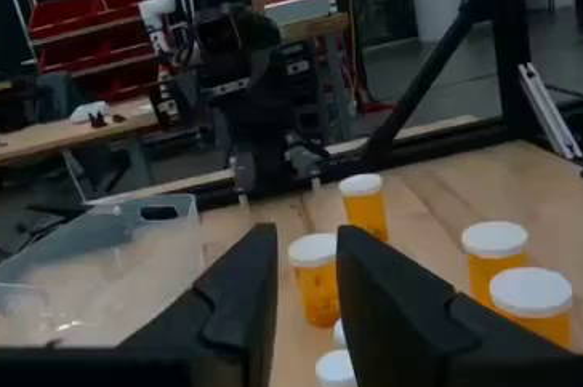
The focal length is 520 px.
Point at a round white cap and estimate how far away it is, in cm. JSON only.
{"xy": [313, 248], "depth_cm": 42.3}
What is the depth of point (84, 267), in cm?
55.2
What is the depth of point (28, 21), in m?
4.197
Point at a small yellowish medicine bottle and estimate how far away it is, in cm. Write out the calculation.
Position in the image: (494, 240)
Edges: (468, 264), (527, 264)
Span in pixels = 527 − 468 = 59 px
Actual span ≈ 4.0 cm
Depth = focal length × actual span ÷ span in pixels = 520 × 4.0 ÷ 59 = 35.3 cm
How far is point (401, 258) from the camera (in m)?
0.087
